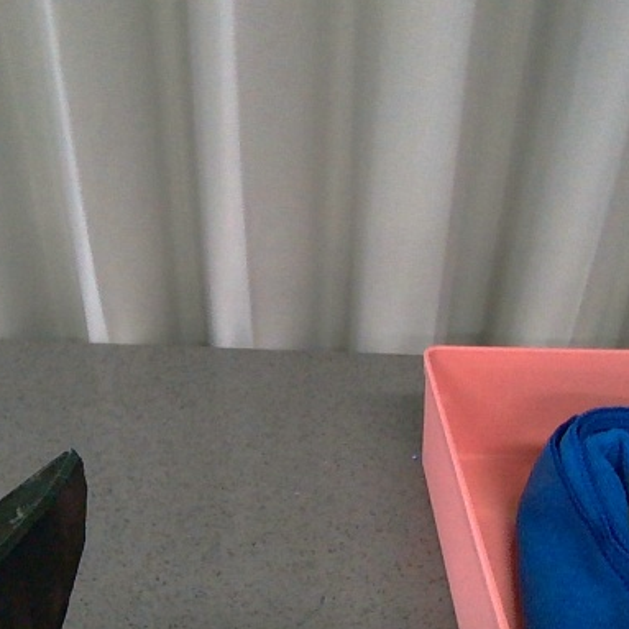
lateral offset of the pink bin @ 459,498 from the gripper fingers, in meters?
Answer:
0.089 to the right
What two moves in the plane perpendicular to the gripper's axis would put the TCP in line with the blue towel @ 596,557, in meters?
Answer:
0.174 to the right and 0.246 down
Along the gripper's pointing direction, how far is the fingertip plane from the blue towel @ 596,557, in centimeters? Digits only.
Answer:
19.3
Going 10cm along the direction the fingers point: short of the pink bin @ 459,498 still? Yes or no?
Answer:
yes
